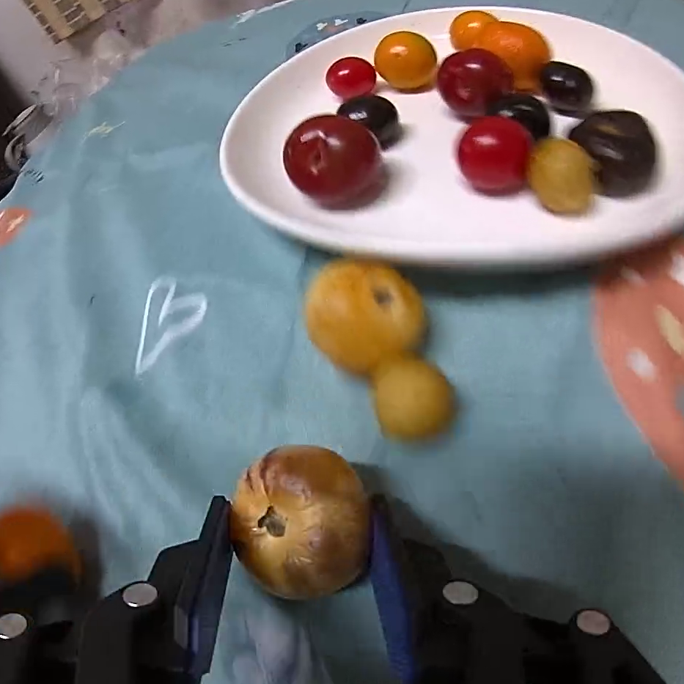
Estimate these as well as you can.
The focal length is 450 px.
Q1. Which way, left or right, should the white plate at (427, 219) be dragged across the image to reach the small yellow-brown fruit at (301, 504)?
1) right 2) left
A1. 2

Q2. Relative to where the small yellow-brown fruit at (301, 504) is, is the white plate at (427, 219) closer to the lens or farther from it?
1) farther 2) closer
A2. 1

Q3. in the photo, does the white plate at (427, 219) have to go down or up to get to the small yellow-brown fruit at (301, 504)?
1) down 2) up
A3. 1

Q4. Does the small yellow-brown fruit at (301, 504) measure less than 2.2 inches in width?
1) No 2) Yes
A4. 2

